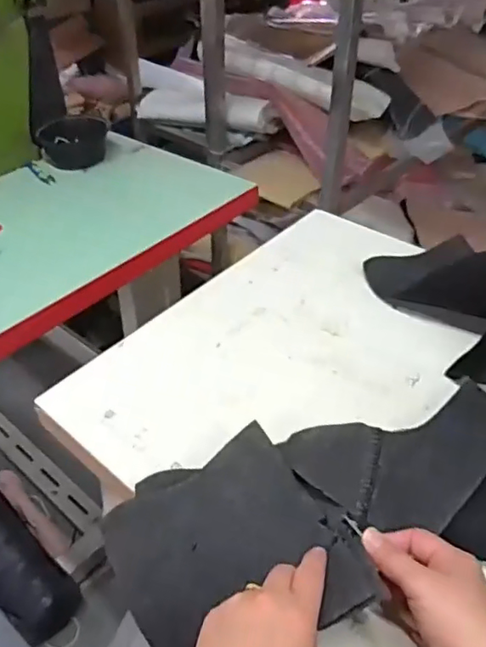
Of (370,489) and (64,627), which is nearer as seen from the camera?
(370,489)

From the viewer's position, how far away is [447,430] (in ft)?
1.783

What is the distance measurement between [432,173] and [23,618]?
6.136 ft

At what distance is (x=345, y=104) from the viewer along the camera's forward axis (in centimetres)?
110.8

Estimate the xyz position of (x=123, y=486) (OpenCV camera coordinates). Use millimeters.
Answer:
(-113, 150, 533)

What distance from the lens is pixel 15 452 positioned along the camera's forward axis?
1.356 meters

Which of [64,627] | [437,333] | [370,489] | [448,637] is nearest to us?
[448,637]

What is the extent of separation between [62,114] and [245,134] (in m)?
0.512

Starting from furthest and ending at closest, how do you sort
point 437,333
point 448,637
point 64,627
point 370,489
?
point 64,627, point 437,333, point 370,489, point 448,637

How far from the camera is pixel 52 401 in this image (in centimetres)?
60.9

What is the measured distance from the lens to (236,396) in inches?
24.49

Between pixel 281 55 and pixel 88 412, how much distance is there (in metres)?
1.172

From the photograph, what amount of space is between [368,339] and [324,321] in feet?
0.182

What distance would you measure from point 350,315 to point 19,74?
72.3 centimetres

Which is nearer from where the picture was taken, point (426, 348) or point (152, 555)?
point (152, 555)

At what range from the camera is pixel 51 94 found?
3.364 ft

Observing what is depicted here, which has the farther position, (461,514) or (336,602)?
(461,514)

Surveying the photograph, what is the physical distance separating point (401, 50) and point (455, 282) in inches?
50.34

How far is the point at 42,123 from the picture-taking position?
40.18 inches

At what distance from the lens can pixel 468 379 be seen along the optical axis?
612 mm

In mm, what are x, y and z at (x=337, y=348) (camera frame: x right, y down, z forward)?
(105, 27, 677)

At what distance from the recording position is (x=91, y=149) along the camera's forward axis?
1.035 m

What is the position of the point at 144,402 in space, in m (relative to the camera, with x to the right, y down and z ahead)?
(-0.108, 0.083, 0.613)
